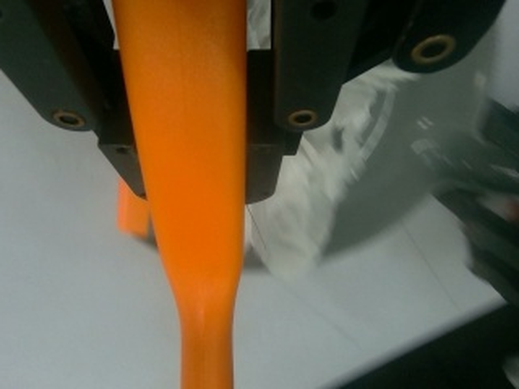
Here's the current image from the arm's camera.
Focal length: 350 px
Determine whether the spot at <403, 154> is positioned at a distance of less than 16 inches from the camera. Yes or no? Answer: yes
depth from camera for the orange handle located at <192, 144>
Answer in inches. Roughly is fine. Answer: 3 inches
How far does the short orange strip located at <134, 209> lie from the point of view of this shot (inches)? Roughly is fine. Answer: 7 inches
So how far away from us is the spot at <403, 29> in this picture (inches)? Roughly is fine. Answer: 2 inches
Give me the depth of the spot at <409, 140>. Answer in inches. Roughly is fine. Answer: 8 inches
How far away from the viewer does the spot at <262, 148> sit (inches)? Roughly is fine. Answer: 3 inches
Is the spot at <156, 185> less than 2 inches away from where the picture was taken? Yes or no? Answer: no
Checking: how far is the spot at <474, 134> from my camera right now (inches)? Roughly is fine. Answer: 8 inches
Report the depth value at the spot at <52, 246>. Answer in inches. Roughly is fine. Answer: 8 inches
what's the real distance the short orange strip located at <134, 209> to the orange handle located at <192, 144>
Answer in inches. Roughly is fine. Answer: 5 inches
